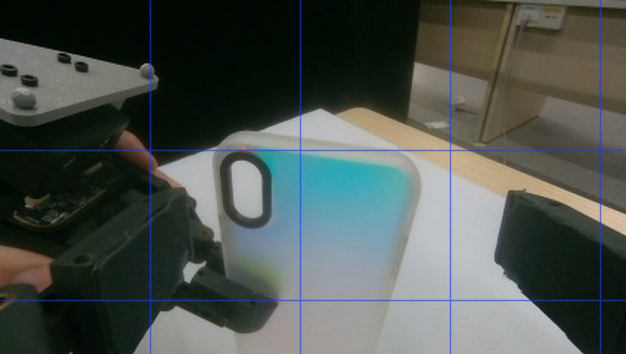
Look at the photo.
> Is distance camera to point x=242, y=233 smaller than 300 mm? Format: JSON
{"estimate": true}
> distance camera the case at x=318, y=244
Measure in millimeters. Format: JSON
{"estimate_mm": 127}
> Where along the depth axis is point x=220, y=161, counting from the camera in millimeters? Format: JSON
{"estimate_mm": 117}
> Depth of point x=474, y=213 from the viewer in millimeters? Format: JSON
{"estimate_mm": 350}
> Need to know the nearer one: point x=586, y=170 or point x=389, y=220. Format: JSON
{"estimate": "point x=389, y=220"}
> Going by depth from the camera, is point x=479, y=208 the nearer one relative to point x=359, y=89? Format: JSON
{"estimate": true}
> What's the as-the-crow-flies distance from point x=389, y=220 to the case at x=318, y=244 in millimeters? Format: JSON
{"estimate_mm": 30}
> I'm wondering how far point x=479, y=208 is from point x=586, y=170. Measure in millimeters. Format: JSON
{"estimate_mm": 1581}
